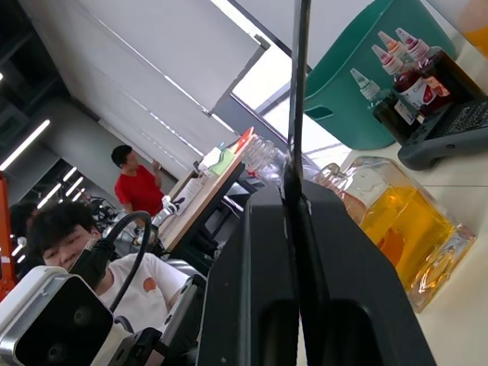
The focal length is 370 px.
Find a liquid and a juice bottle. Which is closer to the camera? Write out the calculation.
Liquid: pixel (406, 226), depth ≈ 31.3 cm
Juice bottle: pixel (441, 72), depth ≈ 43.5 cm
Depths: 31.3 < 43.5
Closer: liquid
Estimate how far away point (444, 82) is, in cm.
43.9
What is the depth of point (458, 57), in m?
0.56
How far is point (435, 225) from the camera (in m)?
0.32
